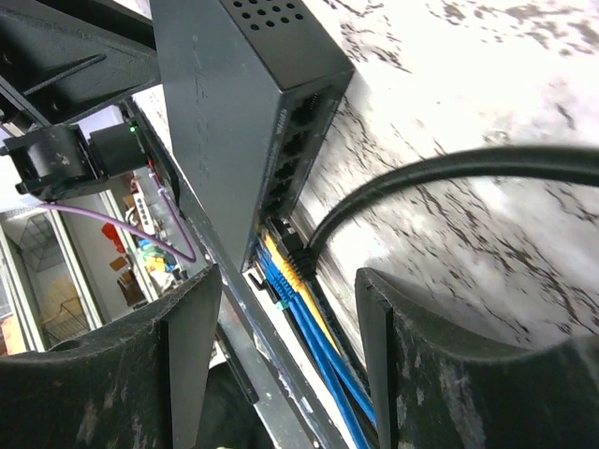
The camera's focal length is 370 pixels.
Distance between end-effector fingertips and the yellow plug located at (282, 264) in cm? Format: JSON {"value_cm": 3.1}
